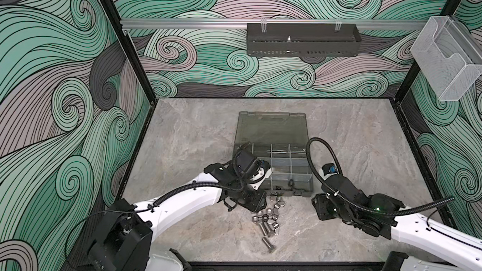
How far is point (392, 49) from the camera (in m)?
1.08
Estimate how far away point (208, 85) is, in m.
1.24
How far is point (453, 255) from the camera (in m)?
0.46
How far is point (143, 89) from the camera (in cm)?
118.9
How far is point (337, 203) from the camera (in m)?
0.61
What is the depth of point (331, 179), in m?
0.63
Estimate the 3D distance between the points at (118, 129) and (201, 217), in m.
0.47
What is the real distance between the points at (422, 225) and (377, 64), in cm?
80.2
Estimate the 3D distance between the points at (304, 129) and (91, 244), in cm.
82.9
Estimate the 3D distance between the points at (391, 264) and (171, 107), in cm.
102.5
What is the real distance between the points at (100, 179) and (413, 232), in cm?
93.9
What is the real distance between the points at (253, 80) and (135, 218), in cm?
83.2
